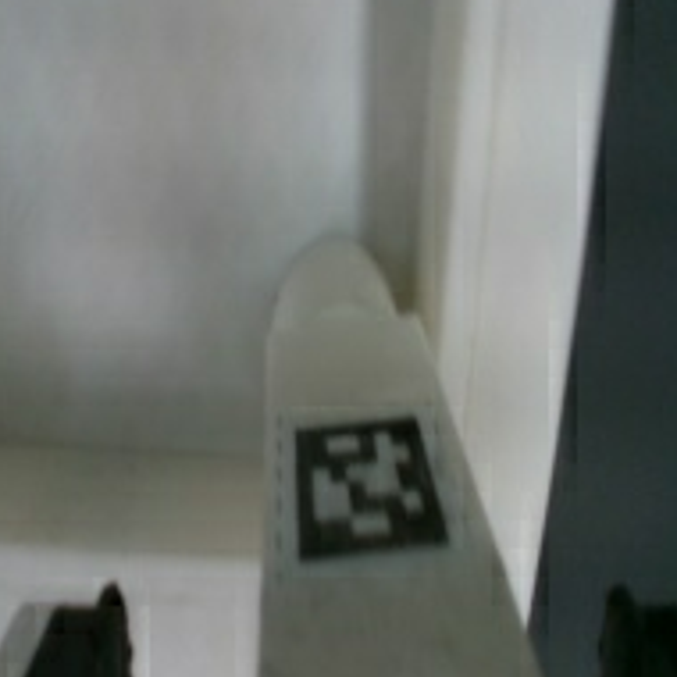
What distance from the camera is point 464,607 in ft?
0.226

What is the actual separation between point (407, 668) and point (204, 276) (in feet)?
0.295

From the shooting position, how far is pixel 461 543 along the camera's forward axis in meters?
0.075

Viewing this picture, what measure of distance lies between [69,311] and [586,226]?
0.118 metres

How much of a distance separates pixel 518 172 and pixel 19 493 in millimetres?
119

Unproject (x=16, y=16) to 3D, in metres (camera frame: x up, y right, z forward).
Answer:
(0.040, -0.071, 0.122)

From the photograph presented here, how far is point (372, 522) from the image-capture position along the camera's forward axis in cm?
7.8

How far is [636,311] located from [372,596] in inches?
4.49

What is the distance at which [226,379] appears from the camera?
0.144 meters

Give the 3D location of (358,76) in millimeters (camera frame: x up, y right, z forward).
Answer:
(34, 5, 131)

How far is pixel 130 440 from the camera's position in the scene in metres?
0.145

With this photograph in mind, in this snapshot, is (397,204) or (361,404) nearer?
(361,404)

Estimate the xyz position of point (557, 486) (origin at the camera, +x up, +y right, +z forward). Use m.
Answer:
(-0.024, 0.062, 0.162)

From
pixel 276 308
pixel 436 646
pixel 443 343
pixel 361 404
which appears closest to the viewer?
pixel 436 646

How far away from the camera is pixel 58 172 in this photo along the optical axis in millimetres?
130

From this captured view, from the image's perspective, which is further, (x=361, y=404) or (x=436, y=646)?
(x=361, y=404)

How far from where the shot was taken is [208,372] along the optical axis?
0.143 metres

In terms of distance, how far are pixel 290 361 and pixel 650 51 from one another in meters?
0.100

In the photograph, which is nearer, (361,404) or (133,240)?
(361,404)

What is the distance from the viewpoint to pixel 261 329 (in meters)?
0.142

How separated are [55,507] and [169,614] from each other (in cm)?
3.0

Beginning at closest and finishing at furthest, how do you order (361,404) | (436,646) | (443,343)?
(436,646), (361,404), (443,343)

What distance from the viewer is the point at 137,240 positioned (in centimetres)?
13.5
